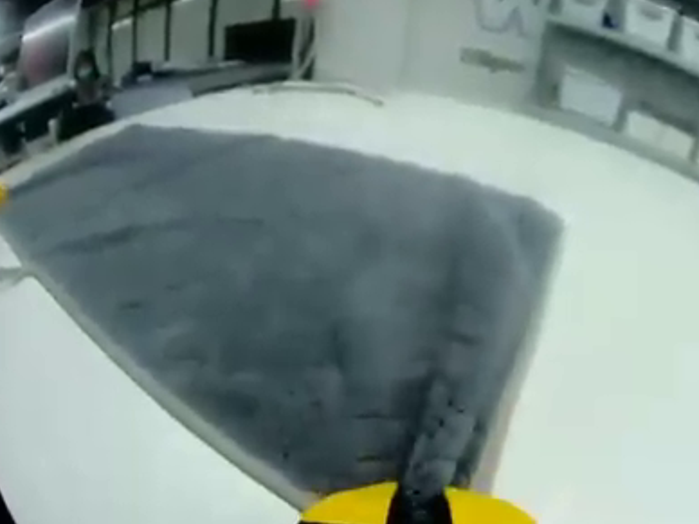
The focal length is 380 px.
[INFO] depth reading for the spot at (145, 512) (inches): 3.9
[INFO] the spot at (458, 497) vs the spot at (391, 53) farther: spot at (391, 53)
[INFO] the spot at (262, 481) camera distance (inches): 4.4
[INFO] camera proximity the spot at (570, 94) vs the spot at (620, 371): spot at (620, 371)
